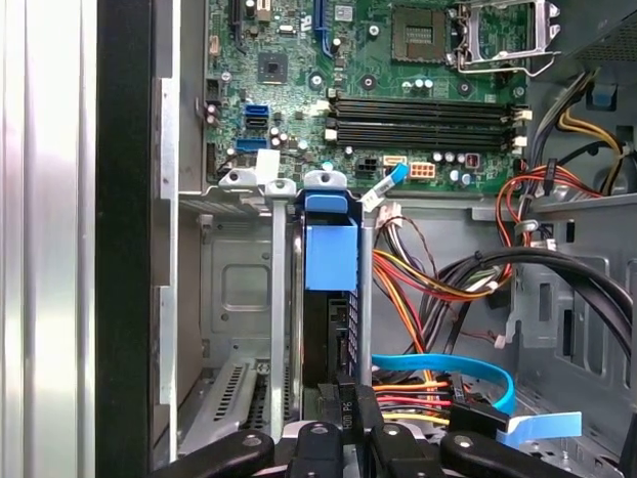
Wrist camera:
Q: Estimate the camera's range to the metal drive cage seen at column 238, row 292.
A. 7.6cm
B. 31.5cm
C. 15.4cm
D. 3.7cm
A: B
Q: How far does the disk seen at column 331, row 256 sit from the metal drive cage seen at column 238, row 292?
A. 16.9cm
B. 7.8cm
A: A
Q: From this vantage point, how far off is the disk seen at column 331, row 256?
A. 16.5cm
B. 33.9cm
A: A
Q: please estimate depth for the spot at pixel column 479, row 422
A. 35.1cm
B. 11.6cm
C. 61.1cm
D. 20.2cm
A: B
Q: Could you work out the distance between the spot at pixel column 511, row 144 and the spot at pixel column 220, row 52?
A. 12.1cm
B. 6.5cm
C. 22.5cm
A: C
Q: Would you say the spot at pixel column 571, row 381 sits under 41cm away from the camera?
A. Yes
B. No
A: A
Q: Tell me the distance between the spot at pixel column 605, row 273 and the spot at pixel column 571, row 381.
A. 11.3cm
B. 7.9cm
A: B
